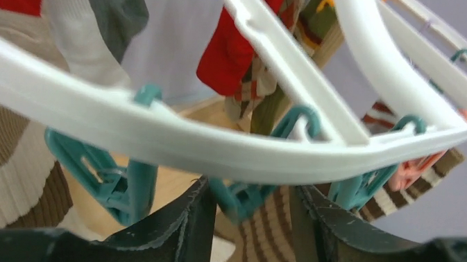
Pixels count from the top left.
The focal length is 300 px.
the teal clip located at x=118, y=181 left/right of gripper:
left
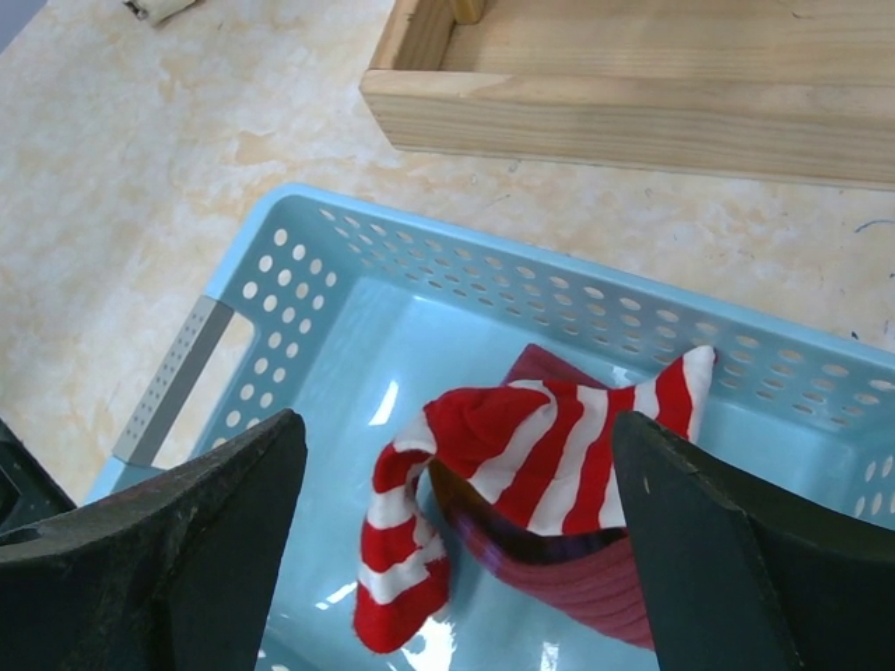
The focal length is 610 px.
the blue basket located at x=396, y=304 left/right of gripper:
left
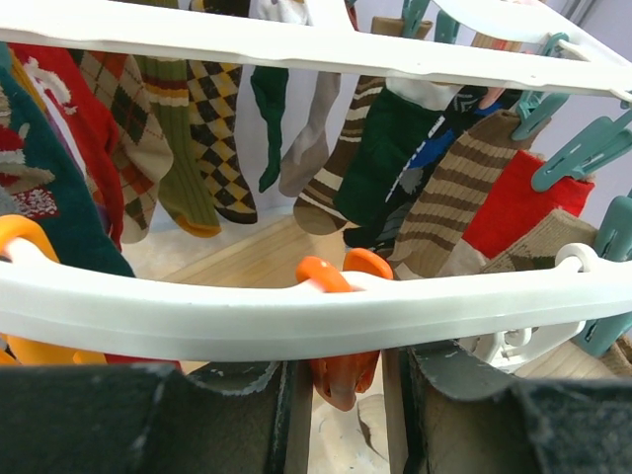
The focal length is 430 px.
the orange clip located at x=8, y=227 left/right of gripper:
left
